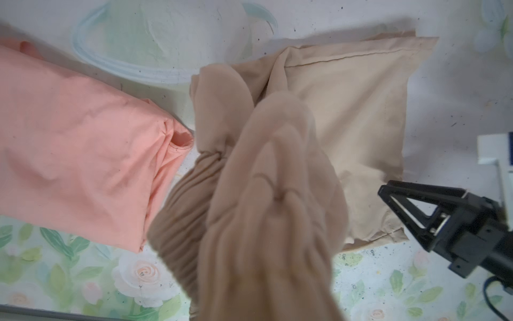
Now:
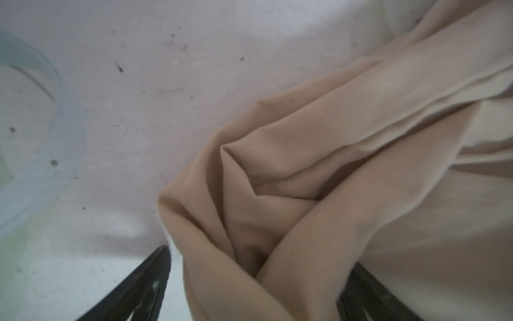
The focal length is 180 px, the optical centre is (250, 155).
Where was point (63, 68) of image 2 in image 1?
[280, 25]
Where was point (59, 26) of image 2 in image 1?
[284, 14]
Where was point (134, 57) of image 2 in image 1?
[300, 28]
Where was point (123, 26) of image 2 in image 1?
[300, 18]
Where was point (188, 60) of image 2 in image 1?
[315, 33]
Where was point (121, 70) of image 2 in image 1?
[295, 30]
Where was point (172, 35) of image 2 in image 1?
[312, 24]
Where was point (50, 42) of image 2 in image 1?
[279, 17]
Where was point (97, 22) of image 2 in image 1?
[294, 15]
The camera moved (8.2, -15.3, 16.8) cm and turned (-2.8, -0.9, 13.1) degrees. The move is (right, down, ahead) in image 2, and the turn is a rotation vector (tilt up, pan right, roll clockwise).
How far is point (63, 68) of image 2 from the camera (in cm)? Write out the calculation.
Match in image 1: (280, 25)
Lens distortion: small, but non-square pixels can throw off triangulation
Depth ≈ 7.4 cm
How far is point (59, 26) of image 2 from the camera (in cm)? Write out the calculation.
Match in image 1: (284, 14)
Lens distortion: small, but non-square pixels can throw off triangulation
Depth ≈ 7.1 cm
